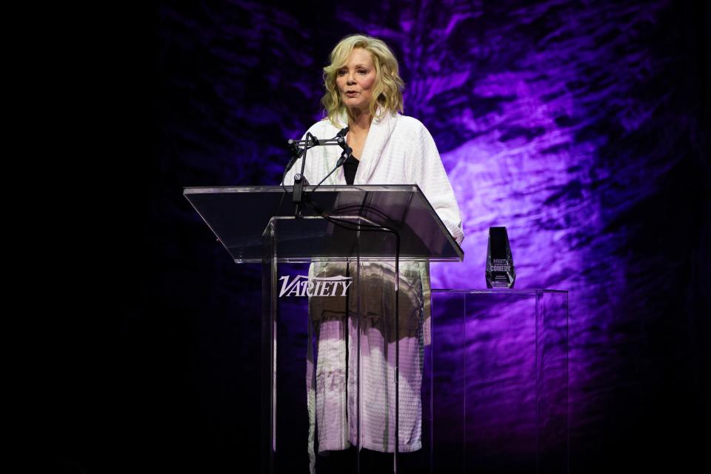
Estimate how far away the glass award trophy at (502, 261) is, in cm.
1099.2
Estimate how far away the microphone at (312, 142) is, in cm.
1021.5
